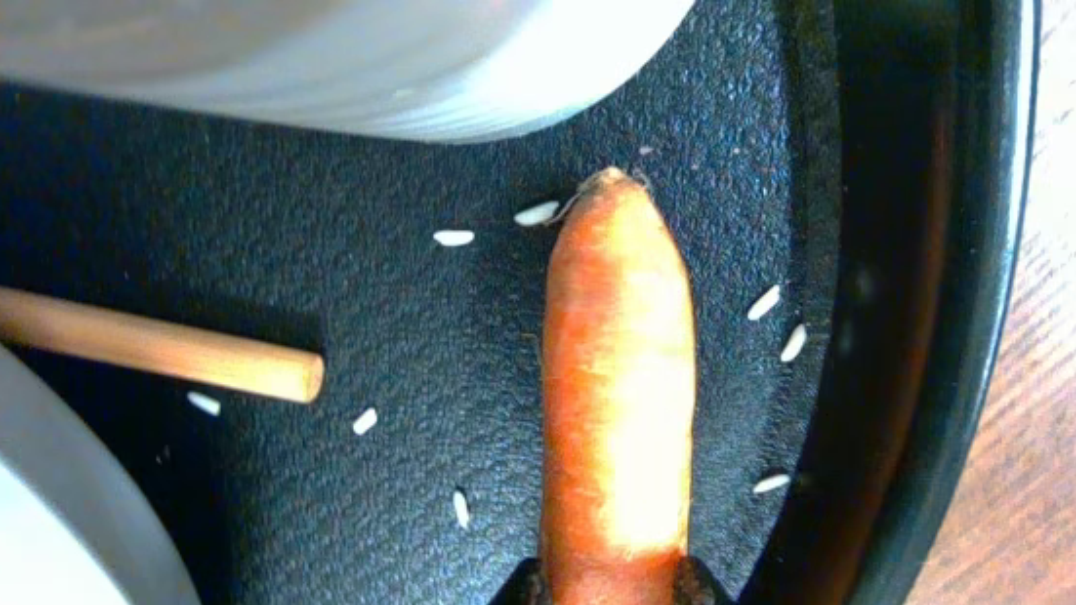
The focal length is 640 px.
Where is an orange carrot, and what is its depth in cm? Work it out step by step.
Pixel: (616, 391)
Edges: (545, 435), (692, 435)
Apparent size = 692 - 545 = 147 px
Physical size ≈ 2.1 cm
Depth = focal length * physical size / apparent size = 640 * 2.1 / 147 = 9.1 cm
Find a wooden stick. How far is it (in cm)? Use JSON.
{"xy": [166, 342], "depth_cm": 10.0}
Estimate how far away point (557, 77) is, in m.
0.087
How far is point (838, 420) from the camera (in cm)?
10.5
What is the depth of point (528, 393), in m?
0.107
